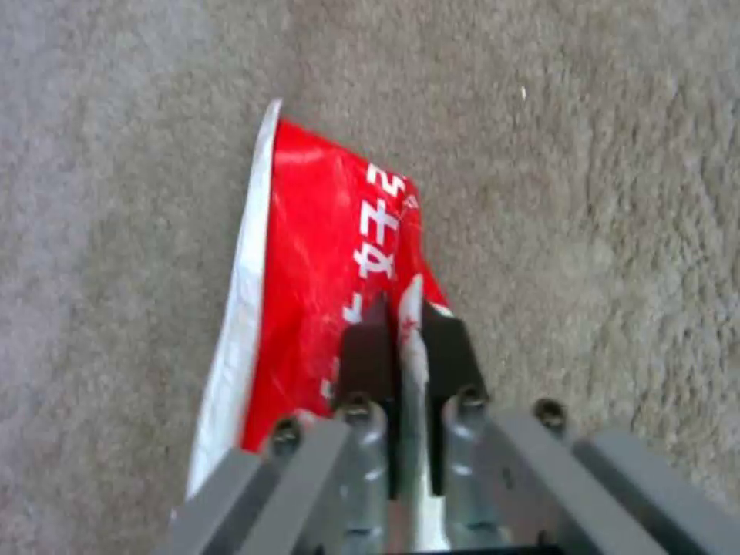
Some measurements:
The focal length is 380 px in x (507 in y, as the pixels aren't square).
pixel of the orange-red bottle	not in this picture
depth at the spot at pixel column 663, row 502	6.1cm
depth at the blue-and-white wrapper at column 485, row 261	not in the image
measured depth of the red-and-white wrapper at column 309, row 261	12.8cm
